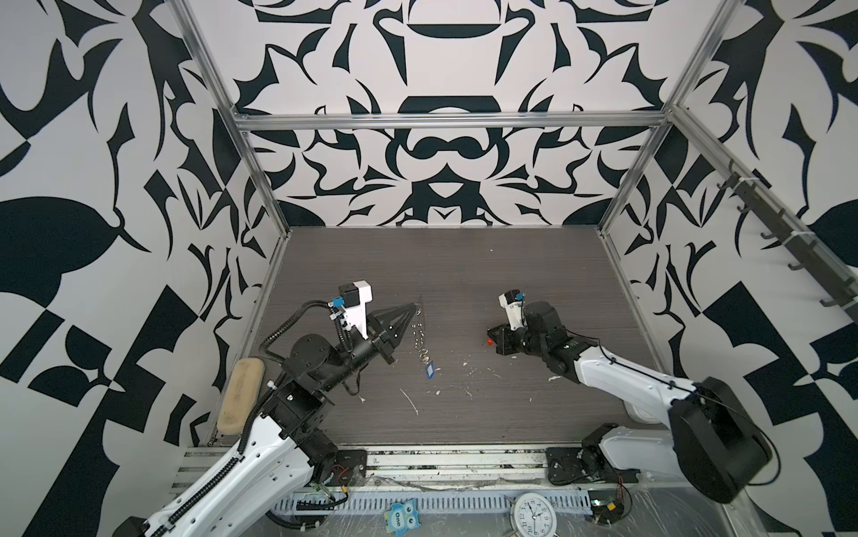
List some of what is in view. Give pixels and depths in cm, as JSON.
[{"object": "green circuit board", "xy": [607, 507], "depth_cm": 71.1}, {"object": "white analog clock", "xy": [532, 514], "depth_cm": 66.7}, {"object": "blue owl toy", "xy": [401, 518], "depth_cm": 67.6}, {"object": "white slotted cable duct", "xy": [350, 503], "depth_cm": 71.2}]
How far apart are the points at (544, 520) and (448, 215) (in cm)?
89.9
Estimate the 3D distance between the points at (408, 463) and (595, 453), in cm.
39.3
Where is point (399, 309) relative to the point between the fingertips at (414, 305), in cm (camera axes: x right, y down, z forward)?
-2.4, 0.4, -2.2
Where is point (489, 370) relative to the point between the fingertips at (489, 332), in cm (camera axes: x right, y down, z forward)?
0.6, 10.5, 2.1
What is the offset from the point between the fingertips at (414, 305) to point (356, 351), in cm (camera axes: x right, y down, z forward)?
-9.2, 6.8, -6.4
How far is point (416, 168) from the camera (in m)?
1.10
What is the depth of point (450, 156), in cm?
106.4
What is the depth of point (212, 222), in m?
0.88
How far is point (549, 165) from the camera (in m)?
1.09
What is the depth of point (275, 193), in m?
1.16
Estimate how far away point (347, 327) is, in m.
0.56
